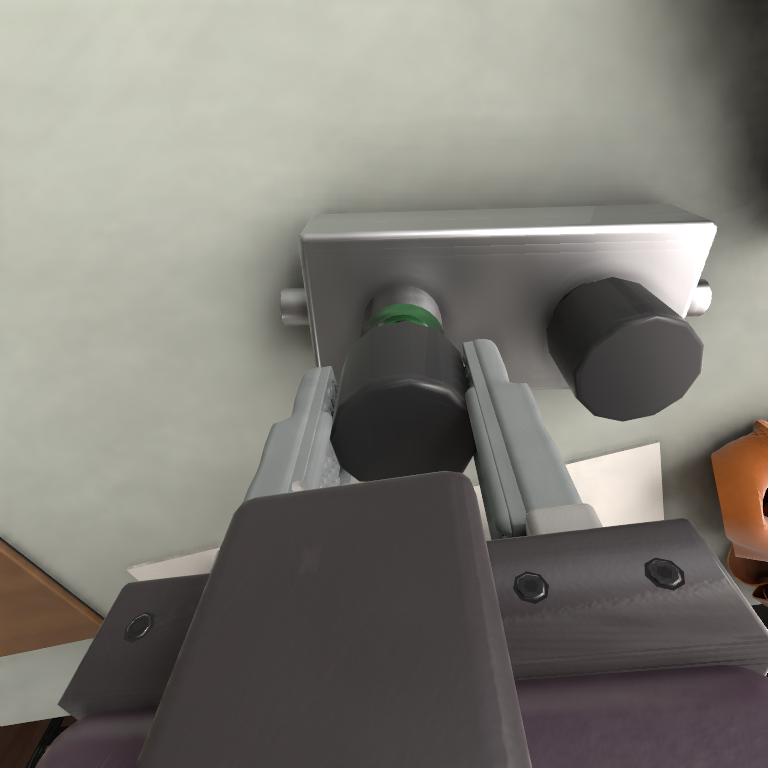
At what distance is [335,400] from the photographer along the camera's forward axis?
149mm

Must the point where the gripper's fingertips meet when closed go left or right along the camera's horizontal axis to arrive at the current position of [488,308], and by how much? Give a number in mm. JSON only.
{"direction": "right", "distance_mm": 39}

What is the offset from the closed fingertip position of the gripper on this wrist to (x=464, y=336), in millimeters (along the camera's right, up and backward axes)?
(30, 23, -47)

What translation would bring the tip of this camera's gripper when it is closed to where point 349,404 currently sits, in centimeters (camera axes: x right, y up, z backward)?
(-1.6, -0.5, 3.3)

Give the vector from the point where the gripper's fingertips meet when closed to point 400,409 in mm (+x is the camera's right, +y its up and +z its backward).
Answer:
(-2, -6, 33)

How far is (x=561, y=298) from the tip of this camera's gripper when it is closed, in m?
0.088

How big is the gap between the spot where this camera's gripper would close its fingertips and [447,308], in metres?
0.057

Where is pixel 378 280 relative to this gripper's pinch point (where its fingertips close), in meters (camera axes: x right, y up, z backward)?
(-0.009, 0.045, -0.033)

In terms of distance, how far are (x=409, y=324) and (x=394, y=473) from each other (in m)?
0.049

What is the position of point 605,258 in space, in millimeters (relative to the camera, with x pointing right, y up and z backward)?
(91, 52, -184)

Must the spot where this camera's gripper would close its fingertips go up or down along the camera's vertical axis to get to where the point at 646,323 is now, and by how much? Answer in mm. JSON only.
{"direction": "up", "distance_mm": 21}

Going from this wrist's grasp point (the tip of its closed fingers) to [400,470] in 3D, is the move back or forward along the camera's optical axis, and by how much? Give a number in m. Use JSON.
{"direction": "back", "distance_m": 0.020}

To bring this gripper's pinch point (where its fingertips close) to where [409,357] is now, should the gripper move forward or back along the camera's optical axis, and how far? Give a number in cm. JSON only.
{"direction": "back", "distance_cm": 2.8}

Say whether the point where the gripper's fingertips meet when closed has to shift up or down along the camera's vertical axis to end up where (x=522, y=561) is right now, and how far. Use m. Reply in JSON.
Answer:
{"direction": "down", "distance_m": 0.025}

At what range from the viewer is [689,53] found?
0.180 m

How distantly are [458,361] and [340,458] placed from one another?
0.050 meters

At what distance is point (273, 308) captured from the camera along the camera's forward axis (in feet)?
0.804

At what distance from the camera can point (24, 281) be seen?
240 mm

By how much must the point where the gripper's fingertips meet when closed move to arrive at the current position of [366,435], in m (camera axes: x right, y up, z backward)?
(-0.012, -0.014, 0.028)

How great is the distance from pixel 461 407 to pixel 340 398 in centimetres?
3.5
